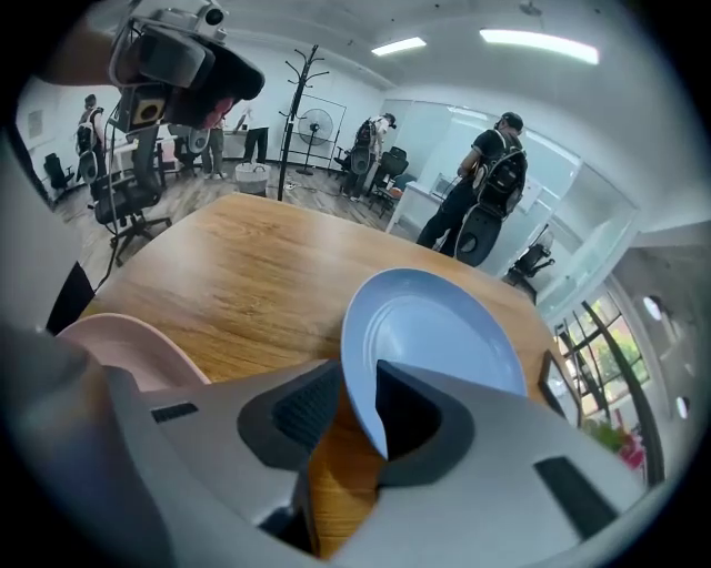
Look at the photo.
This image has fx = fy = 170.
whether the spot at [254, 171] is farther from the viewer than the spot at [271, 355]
yes
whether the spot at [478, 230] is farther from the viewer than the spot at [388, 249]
yes
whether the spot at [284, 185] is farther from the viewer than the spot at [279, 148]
no
